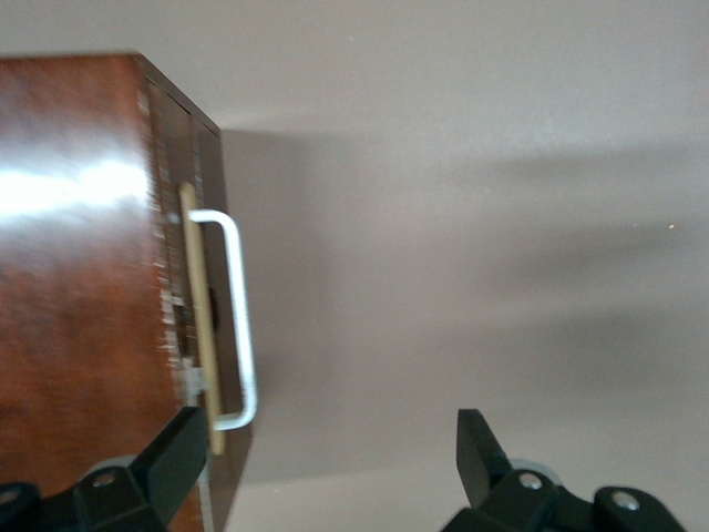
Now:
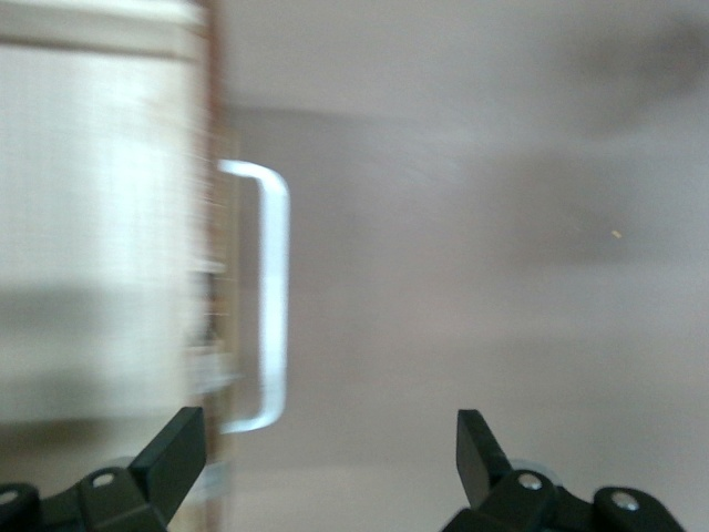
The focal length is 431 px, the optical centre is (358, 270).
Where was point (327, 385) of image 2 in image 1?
[426, 377]
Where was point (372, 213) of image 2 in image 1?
[457, 228]
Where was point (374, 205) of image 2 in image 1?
[458, 221]
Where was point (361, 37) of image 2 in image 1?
[439, 80]
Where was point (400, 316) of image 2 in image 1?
[485, 314]
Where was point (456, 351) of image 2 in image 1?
[536, 342]
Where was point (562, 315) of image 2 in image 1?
[627, 304]
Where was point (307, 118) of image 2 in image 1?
[398, 153]
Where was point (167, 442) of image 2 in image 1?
on the gripper
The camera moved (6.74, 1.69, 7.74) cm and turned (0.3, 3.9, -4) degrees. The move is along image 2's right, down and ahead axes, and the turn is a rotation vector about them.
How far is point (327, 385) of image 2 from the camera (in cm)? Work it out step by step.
In image 1: (426, 377)
Lens distortion: small
Corrected for the turn = (426, 377) rotated by (-0.3, -3.9, 4) degrees = (389, 382)
Shift in x = 389 - 327 = 62 px
Pixels from centre = 389 - 358 = 31 px
Depth = (focal length * move right - pixels from centre * move ahead) / shift = (431 * 6.74 - 31 * 7.74) / 62 = (2904.94 - 239.94) / 62 = 2665 / 62 = 43.0 cm
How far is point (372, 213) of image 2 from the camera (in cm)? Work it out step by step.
In image 1: (457, 228)
Lens distortion: small
Corrected for the turn = (457, 228) rotated by (-0.3, -3.9, 4) degrees = (429, 237)
Shift in x = 429 - 372 = 57 px
Pixels from centre = 429 - 358 = 71 px
Depth = (focal length * move right - pixels from centre * move ahead) / shift = (431 * 6.74 - 71 * 7.74) / 57 = (2904.94 - 549.54) / 57 = 2355.4 / 57 = 41.3 cm
